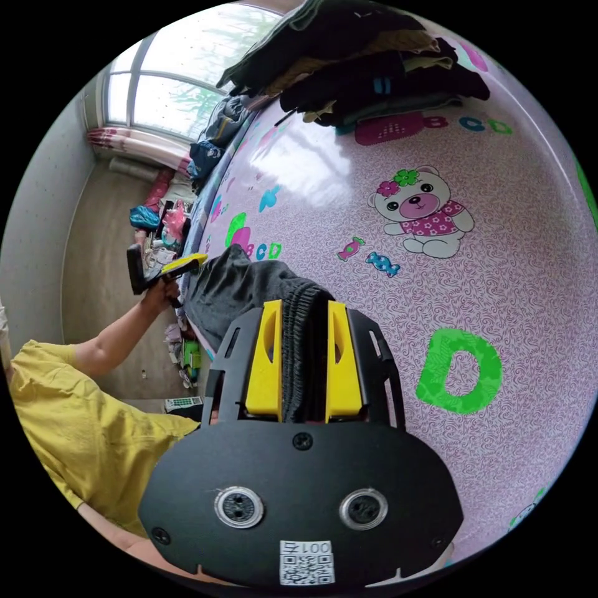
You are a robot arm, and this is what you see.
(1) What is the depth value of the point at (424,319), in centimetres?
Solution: 18.6 cm
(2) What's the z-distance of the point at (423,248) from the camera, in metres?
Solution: 0.192 m
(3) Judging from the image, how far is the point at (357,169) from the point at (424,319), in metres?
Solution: 0.299 m
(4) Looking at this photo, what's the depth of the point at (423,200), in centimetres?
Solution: 19.0 cm
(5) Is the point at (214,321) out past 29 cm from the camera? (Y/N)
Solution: Y
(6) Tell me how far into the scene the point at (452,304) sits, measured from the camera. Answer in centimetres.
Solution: 16.3 cm
